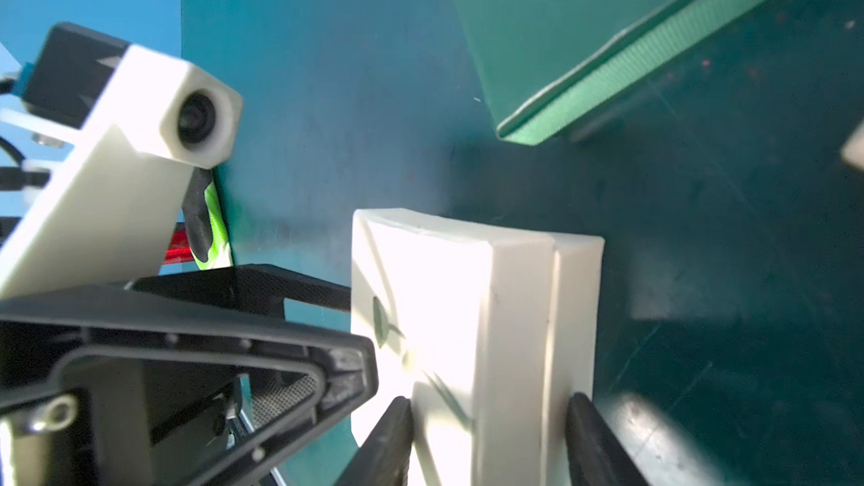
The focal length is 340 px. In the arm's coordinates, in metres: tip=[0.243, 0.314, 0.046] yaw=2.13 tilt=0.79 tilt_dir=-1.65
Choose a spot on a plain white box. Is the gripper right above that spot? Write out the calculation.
Plain white box: at (483, 309)
Spot straight below the gripper: (482, 425)
Error right in the image ≈ 0.014 m
Error up in the image ≈ 0.036 m
Image right, in the arm's axes = (cos(yaw), sin(yaw)) = (cos(2.13), sin(2.13)) = (-0.531, 0.848)
Image up, in the arm's axes = (-sin(yaw), cos(yaw)) = (-0.848, -0.531)
Move = error right × image right + error up × image up = 0.014 × (-0.531, 0.848) + 0.036 × (-0.848, -0.531) = (-0.038, -0.007) m
Target = tip + move = (0.243, 0.314) + (-0.038, -0.007) = (0.205, 0.307) m
Length of the move = √((-0.038)² + (-0.007)²) = 0.039 m
Lined up (within 0.02 m)? 0.039 ≥ 0.02, so no
